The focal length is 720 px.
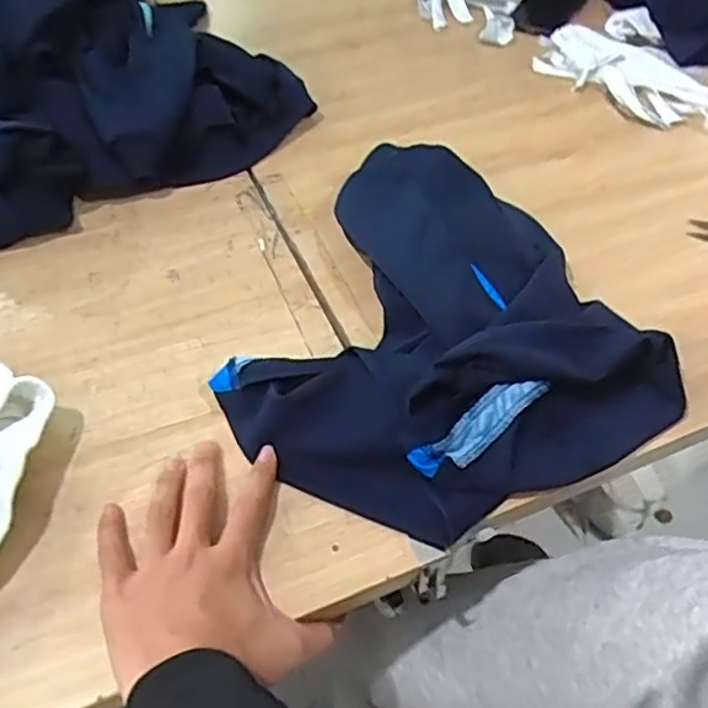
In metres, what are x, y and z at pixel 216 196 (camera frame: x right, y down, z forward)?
(-0.151, -0.174, 0.788)

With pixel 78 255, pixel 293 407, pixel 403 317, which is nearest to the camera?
pixel 293 407

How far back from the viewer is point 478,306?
595mm

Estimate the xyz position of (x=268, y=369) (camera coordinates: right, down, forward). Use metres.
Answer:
(-0.070, 0.013, 0.582)

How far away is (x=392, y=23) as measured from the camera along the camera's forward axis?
39.50 inches

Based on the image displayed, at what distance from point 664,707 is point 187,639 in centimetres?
30.1

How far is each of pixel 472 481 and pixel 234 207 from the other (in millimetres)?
414

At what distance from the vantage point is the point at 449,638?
564mm

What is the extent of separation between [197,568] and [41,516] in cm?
14.7

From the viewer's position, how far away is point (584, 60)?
92.3 centimetres

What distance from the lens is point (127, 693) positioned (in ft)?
1.313

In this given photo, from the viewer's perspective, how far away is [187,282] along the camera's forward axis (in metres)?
0.686

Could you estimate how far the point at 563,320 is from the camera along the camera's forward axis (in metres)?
0.588

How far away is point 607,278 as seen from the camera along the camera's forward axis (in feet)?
2.248

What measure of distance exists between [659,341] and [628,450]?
0.091 m

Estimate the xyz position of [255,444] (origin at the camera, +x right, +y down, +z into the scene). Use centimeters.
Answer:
(-7.7, 7.1, 56.0)

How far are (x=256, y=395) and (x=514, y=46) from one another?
2.222 ft

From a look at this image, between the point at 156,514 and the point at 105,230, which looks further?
the point at 105,230

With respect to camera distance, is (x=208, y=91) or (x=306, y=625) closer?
(x=306, y=625)

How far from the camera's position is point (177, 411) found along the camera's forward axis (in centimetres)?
58.9

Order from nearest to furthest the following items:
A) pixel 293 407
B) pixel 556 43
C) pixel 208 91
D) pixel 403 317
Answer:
pixel 293 407, pixel 403 317, pixel 208 91, pixel 556 43

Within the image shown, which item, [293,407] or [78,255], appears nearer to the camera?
[293,407]

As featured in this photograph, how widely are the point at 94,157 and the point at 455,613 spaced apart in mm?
559
